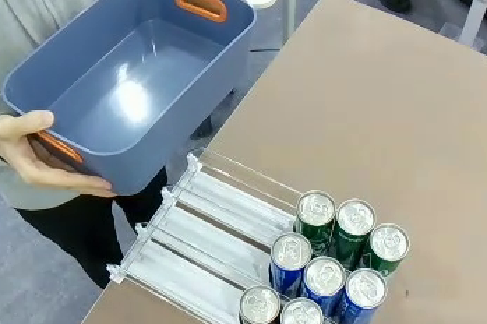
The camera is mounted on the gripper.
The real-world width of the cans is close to 0.048 m.
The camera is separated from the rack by 0.793 m.
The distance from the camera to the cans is 0.601 m.
